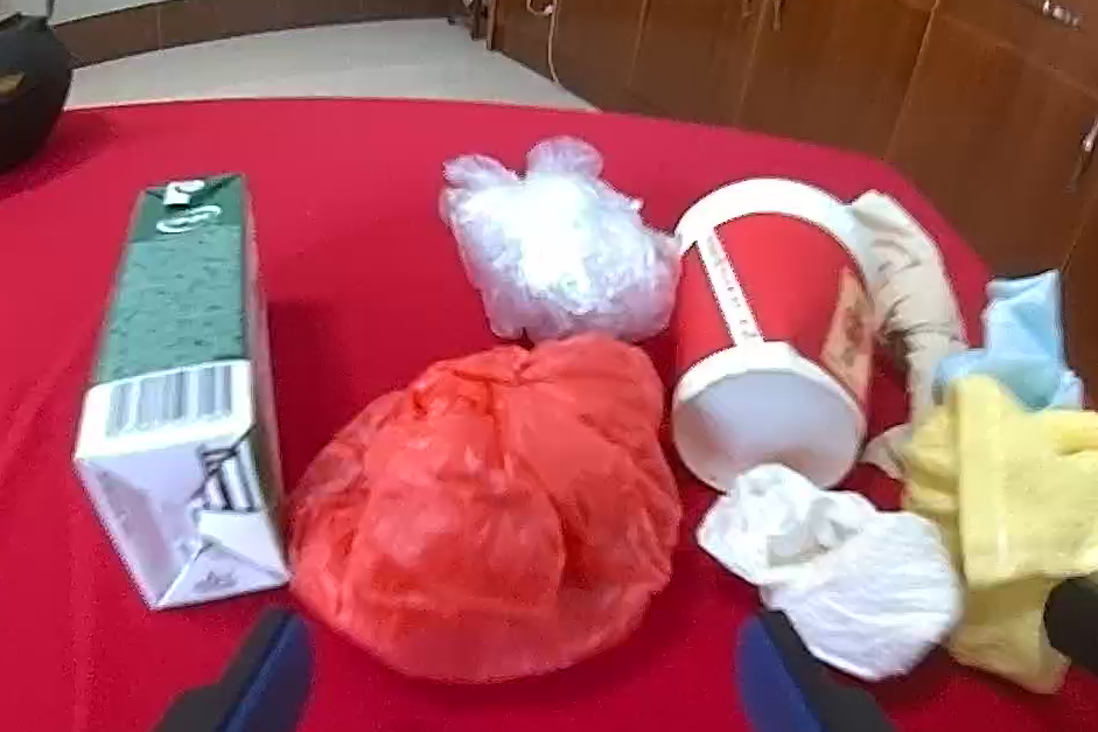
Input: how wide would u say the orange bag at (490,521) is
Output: 0.085 m
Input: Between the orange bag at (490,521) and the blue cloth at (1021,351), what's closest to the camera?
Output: The orange bag
